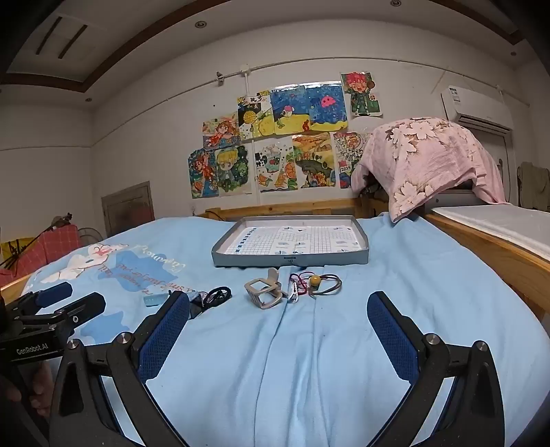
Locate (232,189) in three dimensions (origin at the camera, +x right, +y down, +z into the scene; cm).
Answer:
(-31.8, -30.4, 146.7)

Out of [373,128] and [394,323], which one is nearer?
[394,323]

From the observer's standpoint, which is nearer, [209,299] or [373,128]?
[209,299]

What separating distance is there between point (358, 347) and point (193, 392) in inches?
6.39

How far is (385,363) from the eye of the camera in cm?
14.8

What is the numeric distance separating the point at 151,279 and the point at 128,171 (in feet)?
6.084

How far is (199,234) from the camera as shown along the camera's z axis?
1.991 feet

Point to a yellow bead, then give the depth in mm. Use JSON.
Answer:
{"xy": [315, 281], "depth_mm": 337}

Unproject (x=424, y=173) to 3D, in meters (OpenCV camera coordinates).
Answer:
(0.420, -0.165, 0.479)

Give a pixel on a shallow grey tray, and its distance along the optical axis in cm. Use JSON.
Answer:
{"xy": [219, 256], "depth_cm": 46.3}

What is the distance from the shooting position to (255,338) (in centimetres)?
21.5

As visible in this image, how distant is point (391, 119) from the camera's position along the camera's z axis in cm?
113.0

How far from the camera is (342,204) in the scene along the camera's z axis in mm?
1293

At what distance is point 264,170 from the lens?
139.3 cm

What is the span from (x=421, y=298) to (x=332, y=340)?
0.400ft

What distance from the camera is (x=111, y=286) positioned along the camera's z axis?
1.015 ft

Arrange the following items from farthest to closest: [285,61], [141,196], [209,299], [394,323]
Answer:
[141,196], [285,61], [209,299], [394,323]

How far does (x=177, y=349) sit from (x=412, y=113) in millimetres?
1674

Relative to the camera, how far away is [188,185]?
1535 millimetres
